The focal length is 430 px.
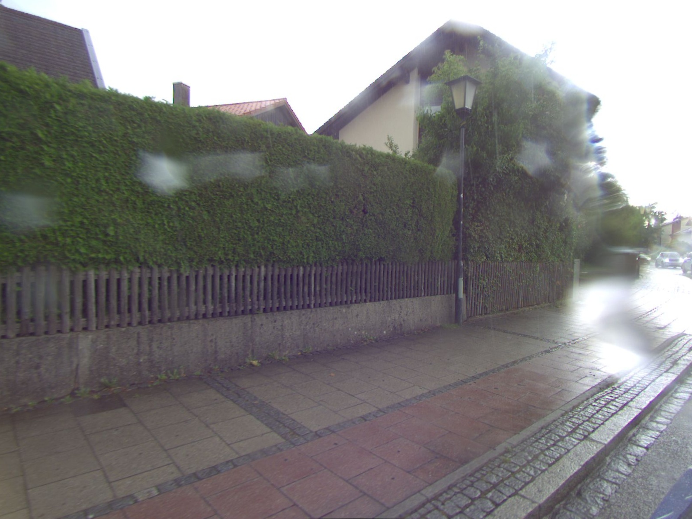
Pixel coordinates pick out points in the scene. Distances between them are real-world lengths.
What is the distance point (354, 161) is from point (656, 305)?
10.4m

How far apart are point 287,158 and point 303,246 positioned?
3.34ft

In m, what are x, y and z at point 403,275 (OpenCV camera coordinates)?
(0.90, 0.23, 6.67)

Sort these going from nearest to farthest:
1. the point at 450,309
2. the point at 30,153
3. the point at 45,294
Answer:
the point at 30,153, the point at 45,294, the point at 450,309

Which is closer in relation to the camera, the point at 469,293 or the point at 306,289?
the point at 306,289

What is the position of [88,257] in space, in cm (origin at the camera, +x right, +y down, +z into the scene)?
(-224, -1, 381)

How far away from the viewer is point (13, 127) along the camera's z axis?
3421 mm

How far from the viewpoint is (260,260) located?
493 centimetres

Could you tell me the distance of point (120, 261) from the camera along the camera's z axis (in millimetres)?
3993

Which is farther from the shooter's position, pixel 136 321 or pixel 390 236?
pixel 390 236

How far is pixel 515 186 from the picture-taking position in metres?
8.84

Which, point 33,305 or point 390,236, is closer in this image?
point 33,305

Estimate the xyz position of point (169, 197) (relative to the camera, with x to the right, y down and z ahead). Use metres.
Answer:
(-1.71, -0.58, 4.22)

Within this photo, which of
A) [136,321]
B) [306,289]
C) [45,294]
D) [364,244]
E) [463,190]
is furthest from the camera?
[463,190]

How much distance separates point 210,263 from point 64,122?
173 cm

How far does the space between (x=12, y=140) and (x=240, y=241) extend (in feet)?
6.85

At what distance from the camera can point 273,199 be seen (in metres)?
4.96

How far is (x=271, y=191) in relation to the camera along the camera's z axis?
16.2ft

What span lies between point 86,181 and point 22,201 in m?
0.48

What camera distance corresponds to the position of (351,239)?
5.71 meters

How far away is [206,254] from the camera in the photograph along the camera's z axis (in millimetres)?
4504

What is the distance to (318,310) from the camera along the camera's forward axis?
5.45 m

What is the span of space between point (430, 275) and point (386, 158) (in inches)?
80.6
